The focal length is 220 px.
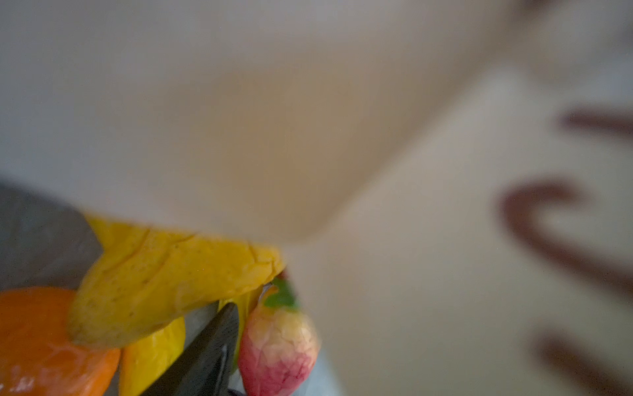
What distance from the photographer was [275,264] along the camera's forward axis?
82mm

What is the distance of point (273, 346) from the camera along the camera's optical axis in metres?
0.122

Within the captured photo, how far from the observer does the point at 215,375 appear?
73 millimetres

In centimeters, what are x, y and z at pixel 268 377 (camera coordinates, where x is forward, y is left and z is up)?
(12.0, 2.4, -9.3)

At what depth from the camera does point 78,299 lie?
0.065m

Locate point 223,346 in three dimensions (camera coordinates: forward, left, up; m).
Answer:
(0.078, 0.032, -0.050)

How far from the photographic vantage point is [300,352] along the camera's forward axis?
0.134 metres

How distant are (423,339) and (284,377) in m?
0.078

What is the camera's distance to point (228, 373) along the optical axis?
8.4 cm

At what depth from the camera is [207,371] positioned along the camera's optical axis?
0.068m

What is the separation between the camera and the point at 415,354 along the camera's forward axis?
0.233 ft

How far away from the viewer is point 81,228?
107 mm

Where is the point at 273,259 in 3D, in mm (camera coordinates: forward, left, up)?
(81, 15, -23)

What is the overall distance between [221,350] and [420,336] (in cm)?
8.9
